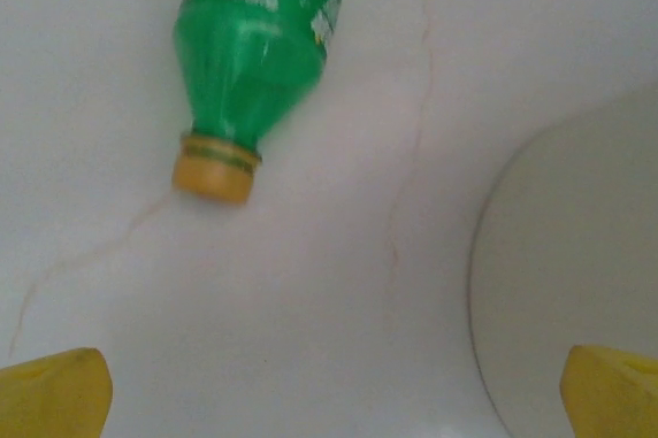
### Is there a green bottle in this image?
yes

